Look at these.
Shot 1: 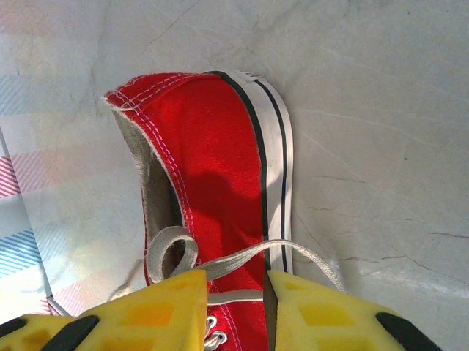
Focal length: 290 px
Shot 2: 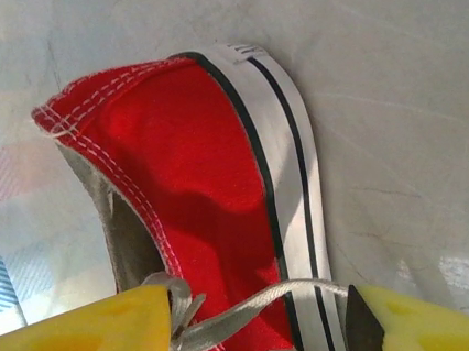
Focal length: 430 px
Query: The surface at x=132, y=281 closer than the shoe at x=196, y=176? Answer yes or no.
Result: no
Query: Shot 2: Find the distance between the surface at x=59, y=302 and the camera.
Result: 50.3 centimeters
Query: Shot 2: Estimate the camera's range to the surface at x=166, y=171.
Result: 13.1 centimeters
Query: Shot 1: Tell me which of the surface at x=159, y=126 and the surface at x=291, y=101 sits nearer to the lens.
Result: the surface at x=159, y=126
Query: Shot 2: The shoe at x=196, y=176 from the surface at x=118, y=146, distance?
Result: 2.5 centimeters
